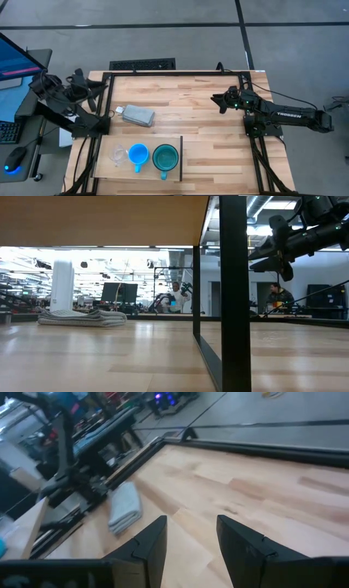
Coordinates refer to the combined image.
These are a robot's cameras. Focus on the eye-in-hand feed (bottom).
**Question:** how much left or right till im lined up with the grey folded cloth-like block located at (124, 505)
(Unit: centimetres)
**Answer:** 15.6 cm left

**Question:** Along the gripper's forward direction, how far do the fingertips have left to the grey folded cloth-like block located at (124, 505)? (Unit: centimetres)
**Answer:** 36.3 cm

